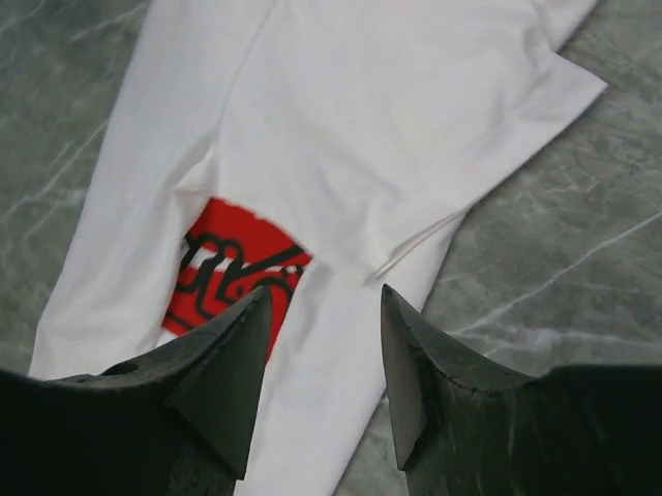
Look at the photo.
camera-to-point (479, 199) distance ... 25cm
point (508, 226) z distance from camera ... 25cm
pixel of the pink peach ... not in the image
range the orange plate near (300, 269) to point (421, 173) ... no orange plate in view
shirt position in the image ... (362, 124)
